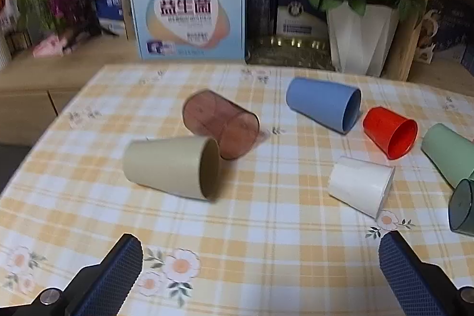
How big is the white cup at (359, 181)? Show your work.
Actual size ≈ 5.6 cm
Endpoints: (351, 207), (367, 160)
Apparent size = sqrt((367 - 351)^2 + (207 - 160)^2) = 50 px
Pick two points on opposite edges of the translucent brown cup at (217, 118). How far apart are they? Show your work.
Actual size ≈ 11.0 cm
Endpoints: (190, 96), (252, 148)
Apparent size = sqrt((252 - 190)^2 + (148 - 96)^2) = 81 px
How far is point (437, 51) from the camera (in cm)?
77.0
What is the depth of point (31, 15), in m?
0.718
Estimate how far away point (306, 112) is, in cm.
44.7
